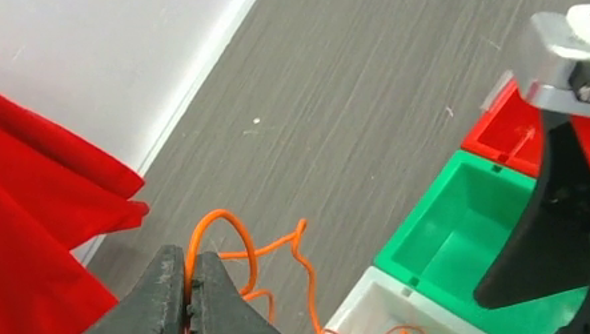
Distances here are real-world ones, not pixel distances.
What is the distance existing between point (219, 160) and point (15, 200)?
286mm

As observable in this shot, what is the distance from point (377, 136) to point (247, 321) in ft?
1.762

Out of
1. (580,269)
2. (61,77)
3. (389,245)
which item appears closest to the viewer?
(580,269)

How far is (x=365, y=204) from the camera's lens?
0.583m

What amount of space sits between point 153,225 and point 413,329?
314mm

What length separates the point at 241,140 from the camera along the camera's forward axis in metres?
0.674

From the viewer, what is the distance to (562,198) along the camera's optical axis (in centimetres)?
30.4

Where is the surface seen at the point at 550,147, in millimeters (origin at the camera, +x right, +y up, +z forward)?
(116, 9, 291)

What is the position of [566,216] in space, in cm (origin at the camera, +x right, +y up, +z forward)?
(13.1, -2.5, 30.9)

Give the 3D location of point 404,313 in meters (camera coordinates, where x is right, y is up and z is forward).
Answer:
(0.082, -0.113, 0.460)

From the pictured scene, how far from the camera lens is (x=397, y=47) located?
0.678 meters

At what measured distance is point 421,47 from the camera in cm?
66.8

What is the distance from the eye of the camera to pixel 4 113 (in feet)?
1.334

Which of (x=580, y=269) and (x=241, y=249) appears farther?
(x=241, y=249)

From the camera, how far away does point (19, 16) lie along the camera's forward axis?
531 millimetres

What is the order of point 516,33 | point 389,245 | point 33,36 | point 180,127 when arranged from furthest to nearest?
point 180,127, point 516,33, point 33,36, point 389,245

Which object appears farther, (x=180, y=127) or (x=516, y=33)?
(x=180, y=127)

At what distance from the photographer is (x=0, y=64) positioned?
52.3 cm

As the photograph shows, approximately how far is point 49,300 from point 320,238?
0.263 metres

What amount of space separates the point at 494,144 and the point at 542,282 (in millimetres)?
201

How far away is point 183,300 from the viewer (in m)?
0.107

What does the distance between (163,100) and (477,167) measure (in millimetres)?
404
